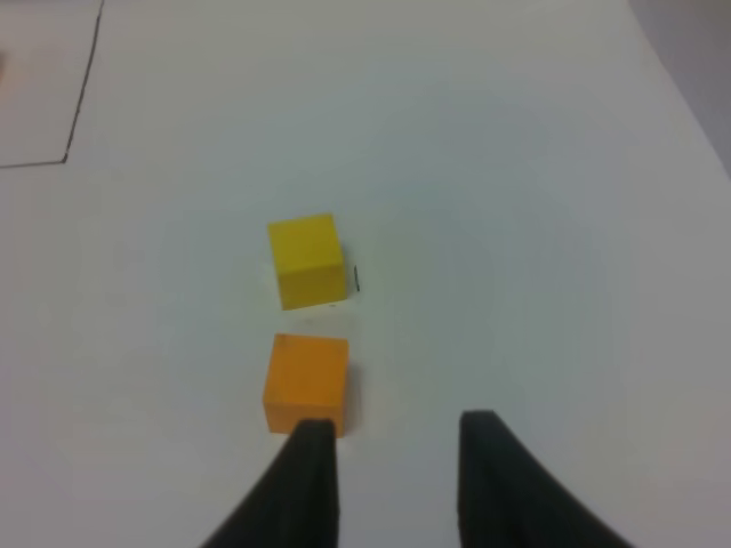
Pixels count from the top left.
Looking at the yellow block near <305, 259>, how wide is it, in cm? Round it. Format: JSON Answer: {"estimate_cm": 4}
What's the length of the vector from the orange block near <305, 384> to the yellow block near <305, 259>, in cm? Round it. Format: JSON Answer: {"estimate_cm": 8}
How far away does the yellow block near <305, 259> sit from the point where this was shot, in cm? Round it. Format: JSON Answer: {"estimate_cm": 41}
